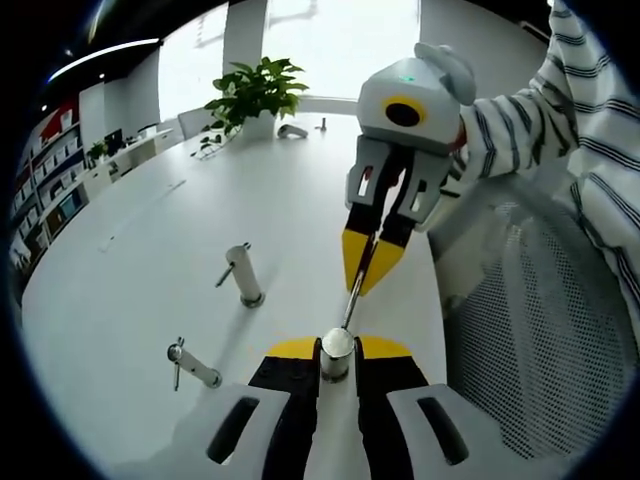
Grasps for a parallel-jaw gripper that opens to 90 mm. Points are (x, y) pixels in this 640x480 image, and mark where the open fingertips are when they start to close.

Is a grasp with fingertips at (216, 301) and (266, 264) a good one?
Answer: Yes

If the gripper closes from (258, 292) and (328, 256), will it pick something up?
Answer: No

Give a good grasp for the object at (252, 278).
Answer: [[223, 266], [265, 292]]

